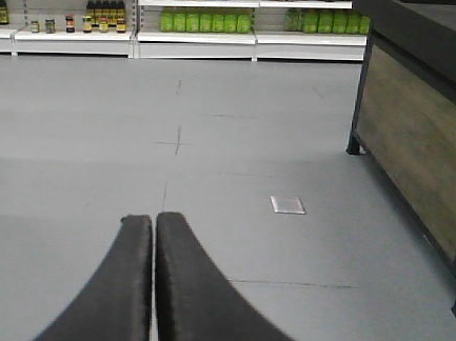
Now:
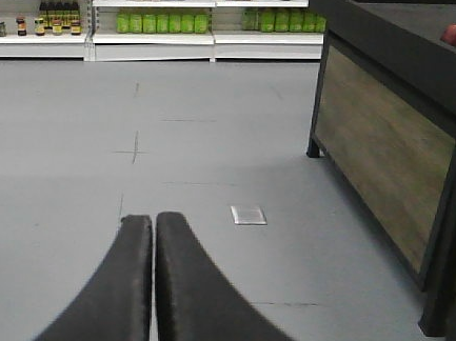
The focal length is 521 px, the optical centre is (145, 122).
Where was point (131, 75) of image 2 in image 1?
[173, 72]
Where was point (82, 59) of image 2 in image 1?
[127, 56]
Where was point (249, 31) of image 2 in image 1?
[291, 31]
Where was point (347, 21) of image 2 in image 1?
[390, 20]
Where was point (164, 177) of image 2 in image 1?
[206, 167]
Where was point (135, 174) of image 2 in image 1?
[178, 163]
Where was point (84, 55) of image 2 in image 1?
[129, 52]
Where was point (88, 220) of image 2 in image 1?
[135, 203]
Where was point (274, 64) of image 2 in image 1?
[316, 65]
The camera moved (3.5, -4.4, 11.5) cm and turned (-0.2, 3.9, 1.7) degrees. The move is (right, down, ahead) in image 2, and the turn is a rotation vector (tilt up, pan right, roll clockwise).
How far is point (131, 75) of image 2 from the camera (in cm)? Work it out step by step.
Same point in image 1: (173, 72)
Lens distortion: small
Corrected for the turn = (173, 72) rotated by (0.2, -3.9, -1.7) degrees = (136, 70)
Disparity in x = 136 - 131 = 5 px, too small to triangulate
Depth by eye: about 358.2 cm
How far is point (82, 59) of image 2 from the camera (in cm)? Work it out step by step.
Same point in image 1: (127, 56)
Lens distortion: small
Corrected for the turn = (127, 56) rotated by (0.2, -3.9, -1.7) degrees = (89, 55)
Disparity in x = 89 - 82 = 7 px, too small to triangulate
Depth by eye: about 394.5 cm
